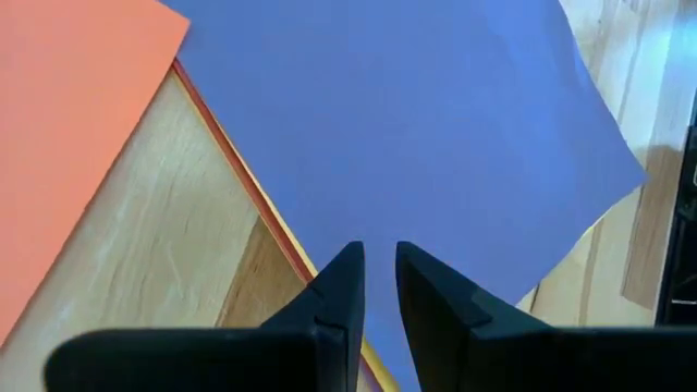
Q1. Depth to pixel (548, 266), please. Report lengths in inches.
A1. 8.8

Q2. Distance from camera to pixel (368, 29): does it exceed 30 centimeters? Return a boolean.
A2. false

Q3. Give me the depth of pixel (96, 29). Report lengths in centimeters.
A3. 13.0

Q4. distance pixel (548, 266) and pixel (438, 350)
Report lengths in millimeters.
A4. 188

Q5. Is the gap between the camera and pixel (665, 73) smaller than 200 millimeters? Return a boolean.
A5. false

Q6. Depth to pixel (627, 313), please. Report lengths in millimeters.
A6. 256

